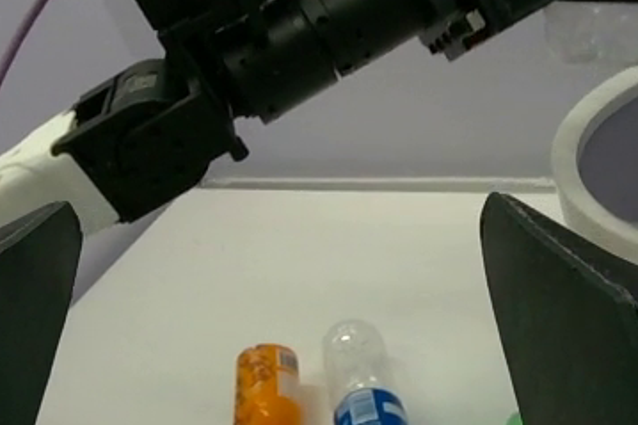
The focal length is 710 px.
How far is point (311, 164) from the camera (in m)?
1.100
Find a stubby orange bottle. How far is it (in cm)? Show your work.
Position in the image: (267, 408)
Opposite edges: (235, 410), (301, 410)
Size in the image = 301 − 235 = 66 px
Actual size ≈ 6.1 cm
Depth = focal length × actual size ÷ size in the image = 710 × 6.1 ÷ 66 = 65.6 cm
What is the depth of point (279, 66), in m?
0.343
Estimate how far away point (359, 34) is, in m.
0.346
